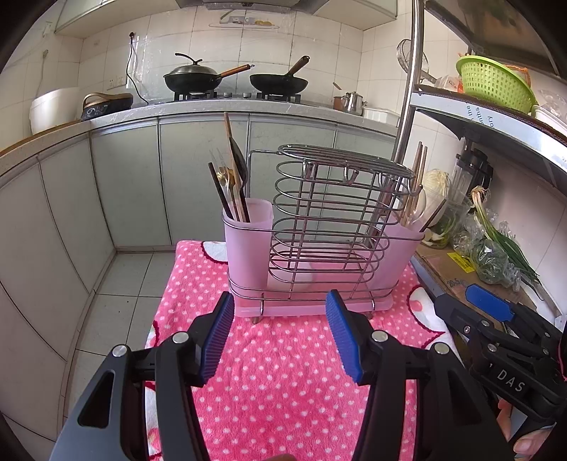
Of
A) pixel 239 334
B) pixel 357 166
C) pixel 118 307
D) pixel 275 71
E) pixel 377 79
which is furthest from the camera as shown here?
pixel 275 71

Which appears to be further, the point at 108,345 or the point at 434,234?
the point at 108,345

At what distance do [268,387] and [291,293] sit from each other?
5.53 inches

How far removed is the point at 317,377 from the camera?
246 millimetres

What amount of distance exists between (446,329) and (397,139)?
0.50m

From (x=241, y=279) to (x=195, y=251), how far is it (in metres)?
0.17

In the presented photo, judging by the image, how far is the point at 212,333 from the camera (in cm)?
8.1

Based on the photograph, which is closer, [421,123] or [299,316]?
[299,316]

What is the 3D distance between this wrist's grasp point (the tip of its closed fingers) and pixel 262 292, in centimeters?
18.7

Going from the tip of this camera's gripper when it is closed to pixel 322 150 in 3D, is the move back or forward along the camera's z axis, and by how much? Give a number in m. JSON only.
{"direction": "forward", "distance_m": 0.091}

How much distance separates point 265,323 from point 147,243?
102.5cm

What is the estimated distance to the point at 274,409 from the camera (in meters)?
0.21

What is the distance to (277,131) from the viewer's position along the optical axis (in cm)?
86.1

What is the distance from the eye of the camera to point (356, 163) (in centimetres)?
20.0

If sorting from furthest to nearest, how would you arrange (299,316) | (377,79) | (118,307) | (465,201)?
(377,79) → (118,307) → (465,201) → (299,316)

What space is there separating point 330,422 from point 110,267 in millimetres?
1273

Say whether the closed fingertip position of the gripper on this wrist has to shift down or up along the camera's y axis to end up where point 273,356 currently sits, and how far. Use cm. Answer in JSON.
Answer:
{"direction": "down", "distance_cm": 12.3}

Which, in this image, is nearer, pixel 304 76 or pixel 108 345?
pixel 108 345

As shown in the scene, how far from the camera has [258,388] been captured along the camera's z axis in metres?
0.23

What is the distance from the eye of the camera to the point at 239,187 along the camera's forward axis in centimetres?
24.9

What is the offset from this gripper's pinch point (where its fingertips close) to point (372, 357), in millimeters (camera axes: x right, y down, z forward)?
(34, 9, -62)

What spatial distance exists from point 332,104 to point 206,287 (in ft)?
4.91

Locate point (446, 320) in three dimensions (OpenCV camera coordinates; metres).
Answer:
(0.123, 0.059, 0.120)

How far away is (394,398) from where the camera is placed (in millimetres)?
46

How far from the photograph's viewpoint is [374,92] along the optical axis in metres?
1.08

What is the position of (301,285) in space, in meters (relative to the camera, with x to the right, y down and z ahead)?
(0.031, 0.071, 0.335)

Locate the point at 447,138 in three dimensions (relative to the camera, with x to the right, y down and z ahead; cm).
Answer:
(70.7, -43.7, 65.6)
